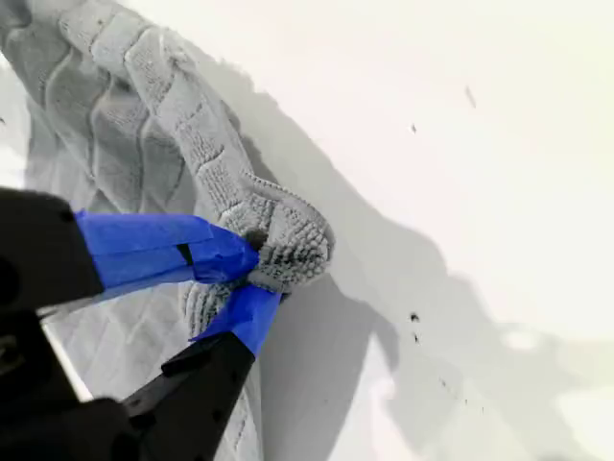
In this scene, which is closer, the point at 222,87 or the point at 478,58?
the point at 478,58

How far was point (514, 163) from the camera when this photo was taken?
151mm

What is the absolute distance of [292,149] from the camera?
7.72 inches

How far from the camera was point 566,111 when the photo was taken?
14.0 cm

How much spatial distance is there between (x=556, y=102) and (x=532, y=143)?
1.4 centimetres

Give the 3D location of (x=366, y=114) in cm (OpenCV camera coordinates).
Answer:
(2.2, -4.7, 17.6)

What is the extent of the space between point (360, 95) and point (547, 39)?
6.7cm

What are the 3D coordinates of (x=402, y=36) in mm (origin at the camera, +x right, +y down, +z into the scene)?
(34, -72, 162)

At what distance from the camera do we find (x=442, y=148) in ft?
0.53

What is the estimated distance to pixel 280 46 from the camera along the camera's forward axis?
19.3cm

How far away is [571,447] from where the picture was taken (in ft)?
0.51

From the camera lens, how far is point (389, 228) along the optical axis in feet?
0.59

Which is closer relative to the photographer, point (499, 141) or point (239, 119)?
point (499, 141)

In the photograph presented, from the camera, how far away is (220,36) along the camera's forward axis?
0.21 metres

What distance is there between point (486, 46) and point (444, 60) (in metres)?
0.01

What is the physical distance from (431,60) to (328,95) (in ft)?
0.15

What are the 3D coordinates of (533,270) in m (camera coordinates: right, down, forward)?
(0.079, 0.014, 0.154)

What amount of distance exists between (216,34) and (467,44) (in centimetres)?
11.8

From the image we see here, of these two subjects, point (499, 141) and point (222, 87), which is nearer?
point (499, 141)

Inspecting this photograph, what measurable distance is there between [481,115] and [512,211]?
0.117 ft

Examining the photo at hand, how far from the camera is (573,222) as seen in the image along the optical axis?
145mm
